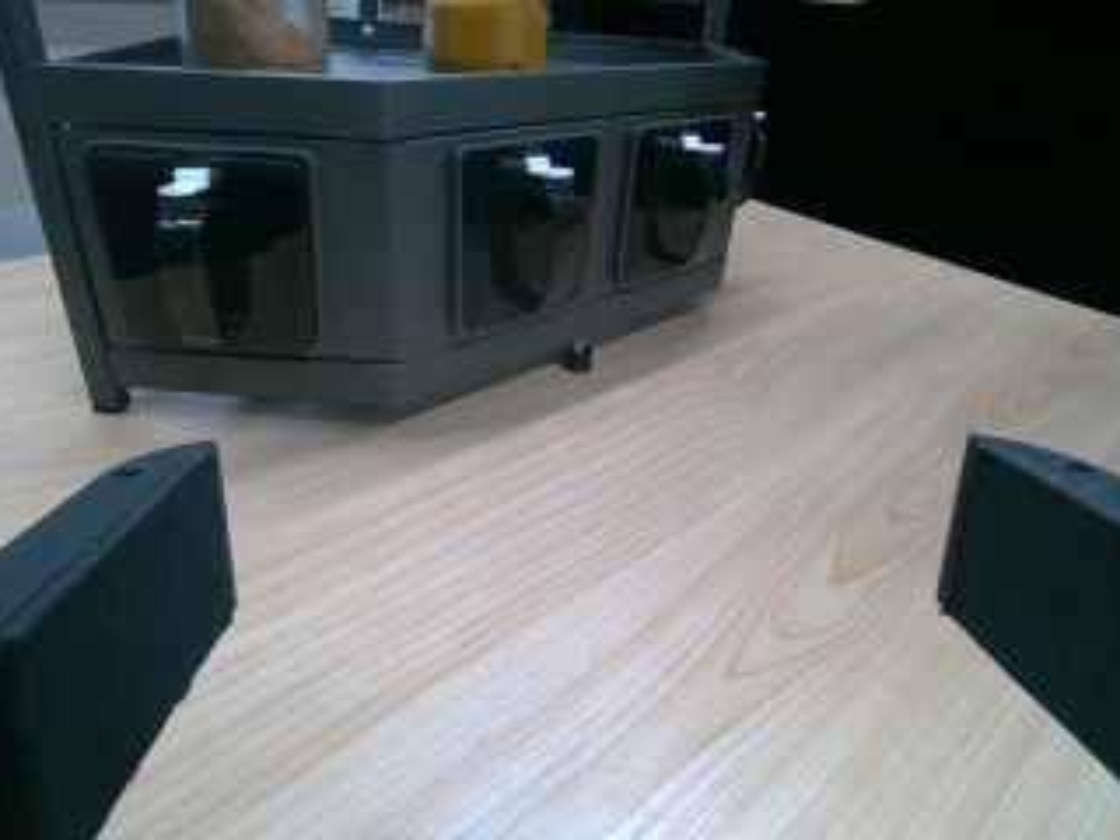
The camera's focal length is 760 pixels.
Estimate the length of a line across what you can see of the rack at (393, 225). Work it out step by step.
True size: about 40.5 cm
Edge pixels: (40, 206), (740, 206)
Apparent size = 740 - 40 = 700 px
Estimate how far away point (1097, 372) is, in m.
0.545
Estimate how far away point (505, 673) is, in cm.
26.8
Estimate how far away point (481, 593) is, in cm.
30.2
